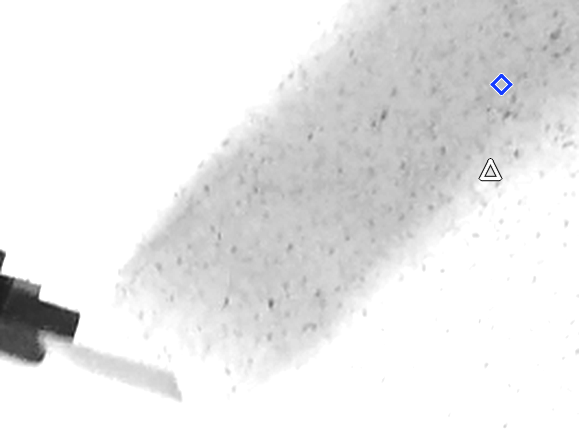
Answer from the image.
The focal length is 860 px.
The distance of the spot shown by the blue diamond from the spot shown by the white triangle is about 4 cm.
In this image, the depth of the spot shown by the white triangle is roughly 37 cm.
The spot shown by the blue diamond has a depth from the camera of 38 cm.
